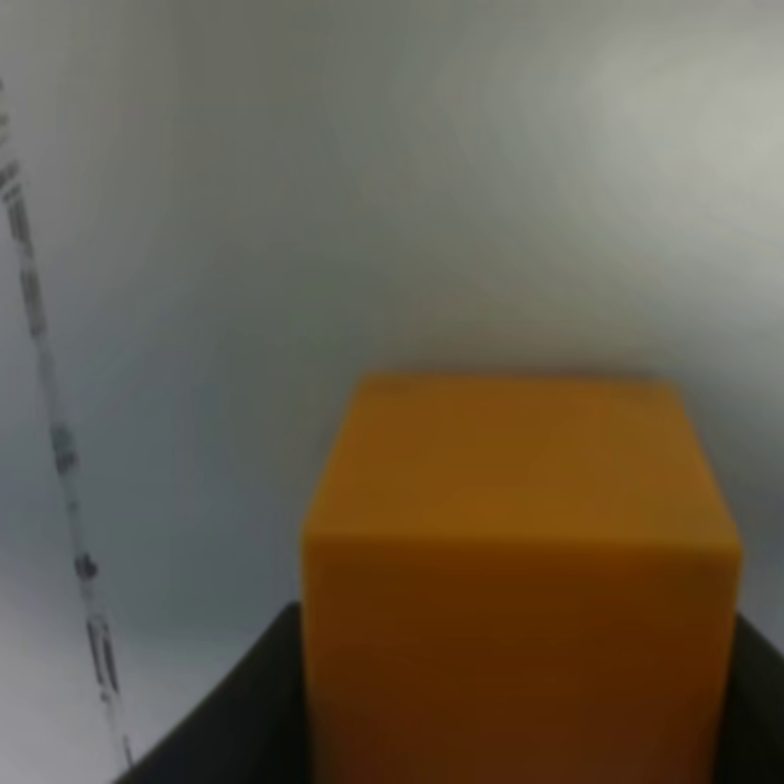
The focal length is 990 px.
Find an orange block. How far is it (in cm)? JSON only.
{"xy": [518, 572], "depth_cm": 8.9}
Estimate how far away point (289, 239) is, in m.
0.121
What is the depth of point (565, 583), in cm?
9.0
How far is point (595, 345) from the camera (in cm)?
12.6
